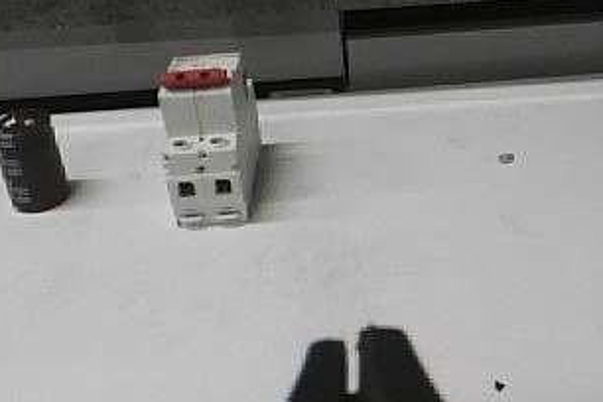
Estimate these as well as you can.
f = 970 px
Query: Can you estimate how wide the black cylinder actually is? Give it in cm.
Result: 2.7 cm.
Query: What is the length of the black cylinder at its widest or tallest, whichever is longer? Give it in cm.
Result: 5.1 cm.
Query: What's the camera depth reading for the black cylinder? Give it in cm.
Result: 47.8 cm.
